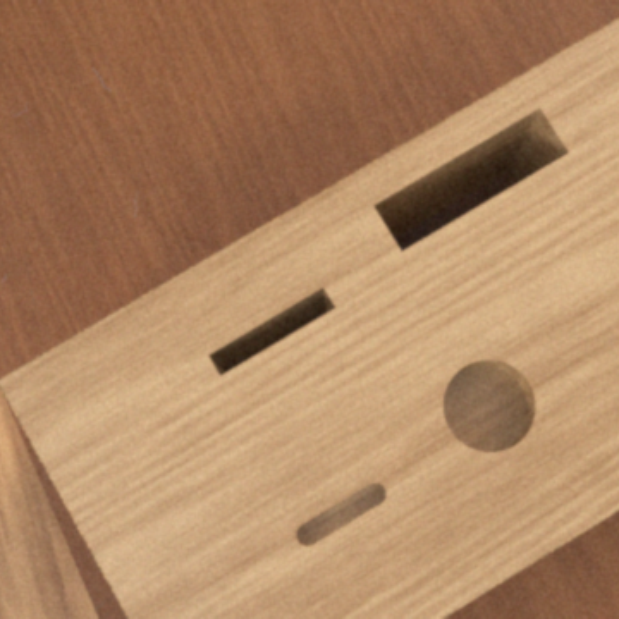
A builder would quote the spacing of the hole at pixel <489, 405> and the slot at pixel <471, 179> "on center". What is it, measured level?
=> 7 centimeters.
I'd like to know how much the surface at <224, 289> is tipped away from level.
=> 0 deg.
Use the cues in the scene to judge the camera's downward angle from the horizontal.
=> 81 deg.
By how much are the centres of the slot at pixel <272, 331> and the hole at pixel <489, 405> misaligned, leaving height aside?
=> 7 centimeters.
